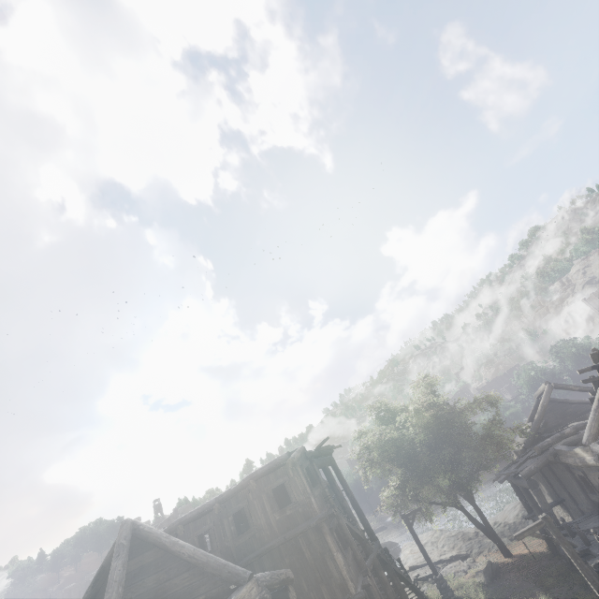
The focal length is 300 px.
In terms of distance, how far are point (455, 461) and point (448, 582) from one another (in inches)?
306

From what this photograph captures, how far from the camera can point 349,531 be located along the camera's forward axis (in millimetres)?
15609

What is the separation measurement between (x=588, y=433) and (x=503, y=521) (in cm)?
1875

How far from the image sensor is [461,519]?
4225cm

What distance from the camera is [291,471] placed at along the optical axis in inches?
567

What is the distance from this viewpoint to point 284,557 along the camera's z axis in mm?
13086

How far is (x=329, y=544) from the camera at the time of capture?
12742 mm

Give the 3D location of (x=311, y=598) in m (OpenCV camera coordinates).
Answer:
(0.48, 12.22, 12.23)

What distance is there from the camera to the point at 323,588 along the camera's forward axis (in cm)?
1225

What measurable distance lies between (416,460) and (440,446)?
4043 mm

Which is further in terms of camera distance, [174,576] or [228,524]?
[228,524]

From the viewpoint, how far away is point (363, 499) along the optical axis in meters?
58.8

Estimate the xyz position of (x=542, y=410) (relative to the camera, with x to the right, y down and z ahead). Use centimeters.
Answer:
(1779, 812, 2194)

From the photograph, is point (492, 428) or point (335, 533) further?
point (492, 428)

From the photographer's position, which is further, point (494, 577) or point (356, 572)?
point (494, 577)

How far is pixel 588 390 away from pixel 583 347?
46.9m

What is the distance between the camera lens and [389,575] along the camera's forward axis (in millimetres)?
16906

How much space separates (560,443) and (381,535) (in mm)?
43382

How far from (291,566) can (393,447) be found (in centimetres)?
1265

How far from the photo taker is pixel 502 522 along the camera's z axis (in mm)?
26219

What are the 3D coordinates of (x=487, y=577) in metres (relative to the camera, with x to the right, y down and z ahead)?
(12.00, 17.81, 19.16)

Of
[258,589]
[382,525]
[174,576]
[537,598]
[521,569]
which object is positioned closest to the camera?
[258,589]

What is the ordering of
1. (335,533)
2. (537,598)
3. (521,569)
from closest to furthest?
(335,533)
(537,598)
(521,569)
